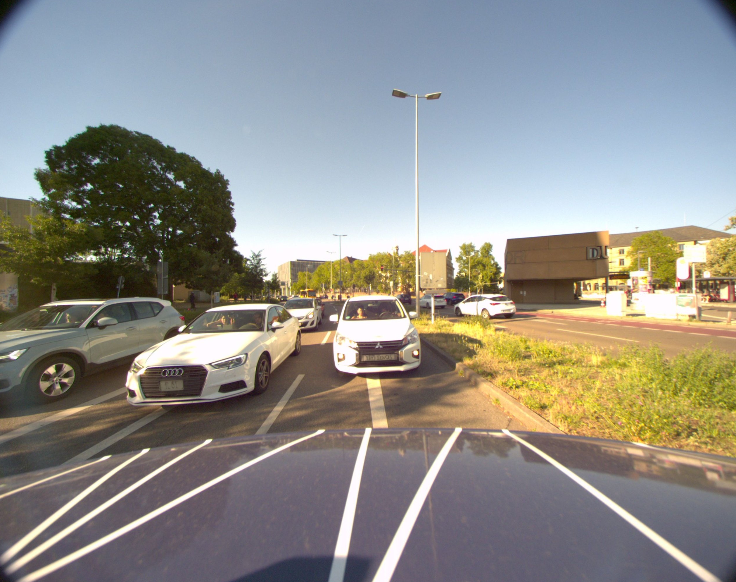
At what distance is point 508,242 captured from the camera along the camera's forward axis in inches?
1207

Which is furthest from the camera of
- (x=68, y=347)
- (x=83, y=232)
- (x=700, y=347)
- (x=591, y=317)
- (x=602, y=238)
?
(x=602, y=238)

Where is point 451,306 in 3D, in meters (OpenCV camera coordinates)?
(9.32, 1.79, 29.42)

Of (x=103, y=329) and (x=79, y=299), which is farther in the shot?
(x=79, y=299)

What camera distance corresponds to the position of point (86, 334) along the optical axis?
4879mm

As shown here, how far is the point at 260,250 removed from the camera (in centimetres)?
3278

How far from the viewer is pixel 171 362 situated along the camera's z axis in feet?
12.1

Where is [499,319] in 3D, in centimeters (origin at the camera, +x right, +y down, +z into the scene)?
(783, 173, 1568)

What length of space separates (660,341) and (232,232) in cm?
4082

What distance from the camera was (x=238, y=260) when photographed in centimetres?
3431

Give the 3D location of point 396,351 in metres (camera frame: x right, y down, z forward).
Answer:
(0.49, 1.05, 4.53)

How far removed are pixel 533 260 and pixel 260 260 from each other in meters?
31.5

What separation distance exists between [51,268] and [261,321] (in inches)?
450

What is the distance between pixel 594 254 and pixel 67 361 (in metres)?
36.8

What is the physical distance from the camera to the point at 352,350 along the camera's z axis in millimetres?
4565

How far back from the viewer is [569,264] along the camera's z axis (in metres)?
28.1

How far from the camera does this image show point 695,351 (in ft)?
23.2

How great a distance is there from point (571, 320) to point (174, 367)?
17447 mm

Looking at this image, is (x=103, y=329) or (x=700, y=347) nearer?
(x=103, y=329)

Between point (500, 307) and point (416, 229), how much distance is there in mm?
6207

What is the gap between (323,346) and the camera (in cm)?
863

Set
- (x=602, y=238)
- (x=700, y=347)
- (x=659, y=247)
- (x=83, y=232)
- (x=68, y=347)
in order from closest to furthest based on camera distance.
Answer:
(x=68, y=347) → (x=700, y=347) → (x=83, y=232) → (x=602, y=238) → (x=659, y=247)

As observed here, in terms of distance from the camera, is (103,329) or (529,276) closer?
(103,329)
